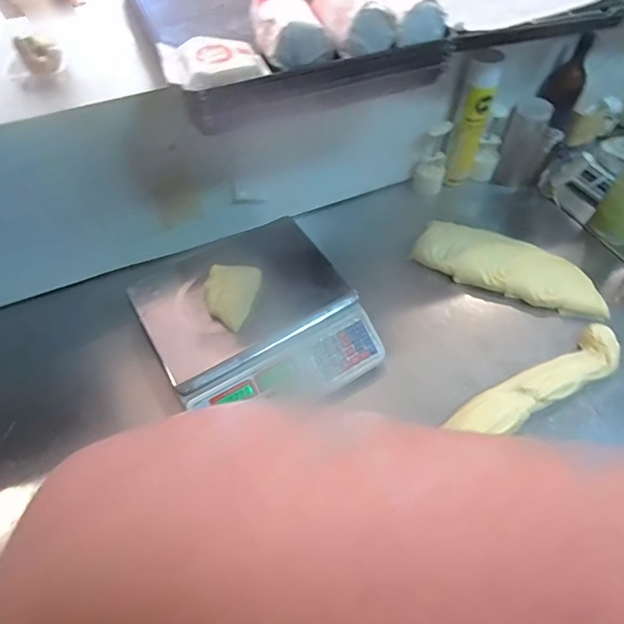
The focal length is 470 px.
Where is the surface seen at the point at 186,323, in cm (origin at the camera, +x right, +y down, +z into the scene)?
(-21.0, 2.0, 78.9)

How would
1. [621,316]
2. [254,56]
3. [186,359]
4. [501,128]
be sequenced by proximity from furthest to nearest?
[501,128] > [621,316] > [186,359] > [254,56]

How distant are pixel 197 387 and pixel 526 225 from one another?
0.885m

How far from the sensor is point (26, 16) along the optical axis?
185.5 cm

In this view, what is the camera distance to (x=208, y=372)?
73.9 centimetres

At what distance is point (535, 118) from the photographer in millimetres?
1003

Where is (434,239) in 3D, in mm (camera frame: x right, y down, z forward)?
(254, -150, 973)

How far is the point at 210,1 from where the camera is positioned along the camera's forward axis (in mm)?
848

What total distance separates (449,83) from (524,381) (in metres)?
0.601

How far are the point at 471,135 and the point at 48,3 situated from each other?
180.9 cm

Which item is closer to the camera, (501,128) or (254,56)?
(254,56)

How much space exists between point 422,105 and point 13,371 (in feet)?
3.519

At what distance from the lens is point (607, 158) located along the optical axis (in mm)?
1101

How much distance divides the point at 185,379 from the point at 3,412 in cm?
57.2

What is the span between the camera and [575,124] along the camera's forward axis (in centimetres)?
114.1

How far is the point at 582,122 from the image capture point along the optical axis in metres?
1.138

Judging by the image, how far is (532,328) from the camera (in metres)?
0.902

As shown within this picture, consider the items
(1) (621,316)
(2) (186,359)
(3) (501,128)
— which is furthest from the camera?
(3) (501,128)

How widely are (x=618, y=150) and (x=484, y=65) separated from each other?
0.455 meters

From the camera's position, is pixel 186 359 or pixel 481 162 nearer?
pixel 186 359

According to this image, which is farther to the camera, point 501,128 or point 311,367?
point 501,128

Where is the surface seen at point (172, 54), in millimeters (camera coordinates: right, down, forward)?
(-187, -346, 629)

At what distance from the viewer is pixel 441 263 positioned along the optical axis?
3.155 feet
